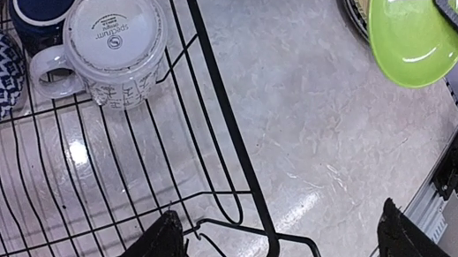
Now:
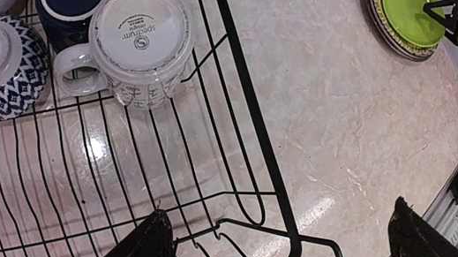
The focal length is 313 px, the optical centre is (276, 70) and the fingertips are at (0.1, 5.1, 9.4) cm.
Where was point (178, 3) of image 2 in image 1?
[150, 2]
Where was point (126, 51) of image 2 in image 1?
[100, 51]
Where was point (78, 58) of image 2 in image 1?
[54, 60]
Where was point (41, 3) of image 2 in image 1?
[14, 8]
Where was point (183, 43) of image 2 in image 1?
[155, 41]
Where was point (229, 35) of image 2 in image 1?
[199, 34]
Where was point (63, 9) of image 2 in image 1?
[36, 14]
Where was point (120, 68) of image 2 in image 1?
[94, 68]
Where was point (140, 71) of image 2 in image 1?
[114, 71]
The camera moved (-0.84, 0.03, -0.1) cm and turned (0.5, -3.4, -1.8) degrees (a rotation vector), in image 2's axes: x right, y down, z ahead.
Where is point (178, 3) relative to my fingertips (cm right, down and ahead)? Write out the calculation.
In image 1: (150, 2)
Lens distortion: too large to triangulate
Estimated depth ≈ 23.7 cm
Right of the camera ≈ -7.8 cm
Down from the camera ≈ -5.3 cm
From the fingertips = (right, down, depth) - fingertips = (-7.8, -5.3, 23.7) - (0.1, 5.1, 9.4) = (-7.9, -10.4, 14.3) cm
Would the fingertips close on that exact spot? no
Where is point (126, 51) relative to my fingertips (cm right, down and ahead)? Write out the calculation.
In image 1: (100, 51)
Lens distortion: too large to triangulate
Estimated depth ≈ 21.4 cm
Right of the camera ≈ -11.1 cm
Down from the camera ≈ -1.4 cm
From the fingertips = (right, down, depth) - fingertips = (-11.1, -1.4, 21.4) - (0.1, 5.1, 9.4) = (-11.2, -6.5, 12.0) cm
Would the fingertips close on that exact spot? no
